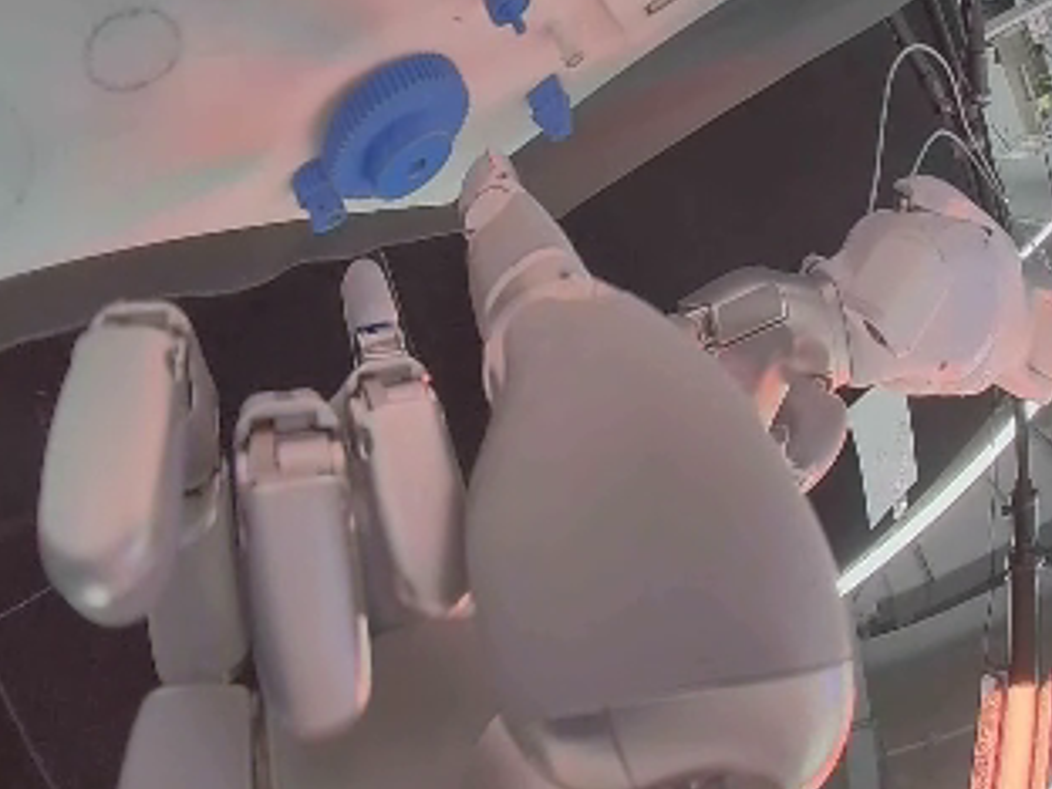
What's the grasp width for the blue gear @ (399, 123)? Answer in millimetres.

59 mm

